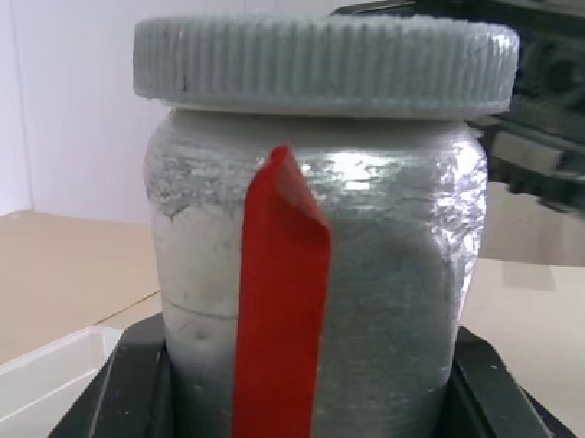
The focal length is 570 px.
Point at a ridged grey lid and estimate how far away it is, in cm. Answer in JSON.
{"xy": [327, 64], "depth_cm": 5.7}
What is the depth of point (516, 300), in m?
0.472
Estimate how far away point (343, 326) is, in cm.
6.3
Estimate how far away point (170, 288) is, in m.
0.071
